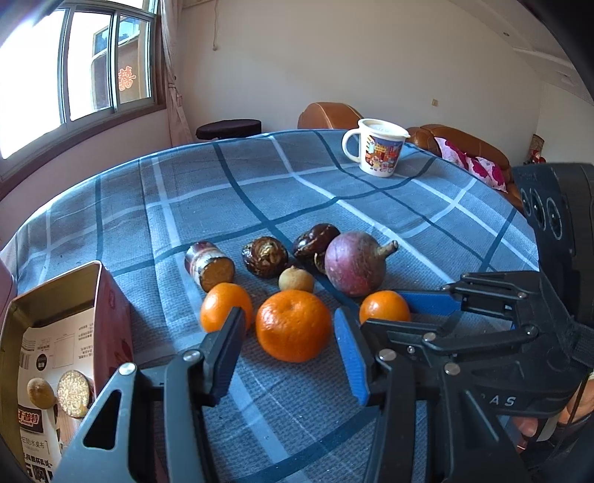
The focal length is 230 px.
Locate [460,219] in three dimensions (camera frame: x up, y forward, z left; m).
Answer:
(0.058, 0.293, -0.280)

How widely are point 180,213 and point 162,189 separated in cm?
6.6

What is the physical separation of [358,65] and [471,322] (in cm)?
257.8

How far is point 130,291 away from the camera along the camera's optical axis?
169 mm

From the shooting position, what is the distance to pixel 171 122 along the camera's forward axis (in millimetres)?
1730

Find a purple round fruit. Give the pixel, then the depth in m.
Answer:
(355,263), 0.154 m

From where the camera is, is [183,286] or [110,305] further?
[183,286]

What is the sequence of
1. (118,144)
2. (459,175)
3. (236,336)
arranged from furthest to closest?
(118,144), (459,175), (236,336)

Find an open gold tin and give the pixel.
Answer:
(56, 334)

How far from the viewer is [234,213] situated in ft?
0.885

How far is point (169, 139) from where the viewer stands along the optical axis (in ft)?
5.968

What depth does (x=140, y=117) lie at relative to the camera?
127.1cm

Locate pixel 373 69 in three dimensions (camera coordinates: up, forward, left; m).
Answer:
(1.944, 1.681, -0.875)

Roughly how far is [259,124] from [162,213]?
1.857 meters

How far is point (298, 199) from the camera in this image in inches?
11.72

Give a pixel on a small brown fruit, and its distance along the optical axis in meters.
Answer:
(296, 279), 0.167 meters

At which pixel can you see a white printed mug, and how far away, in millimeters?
(377, 152), 361 millimeters

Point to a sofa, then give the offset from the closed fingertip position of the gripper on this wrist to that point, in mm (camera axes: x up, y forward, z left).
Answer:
[464,149], offset (1274, 1741, -2058)

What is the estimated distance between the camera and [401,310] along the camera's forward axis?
0.133m

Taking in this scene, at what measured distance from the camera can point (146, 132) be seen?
1412 millimetres

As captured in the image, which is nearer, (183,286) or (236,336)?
(236,336)

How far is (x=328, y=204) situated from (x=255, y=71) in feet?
7.537
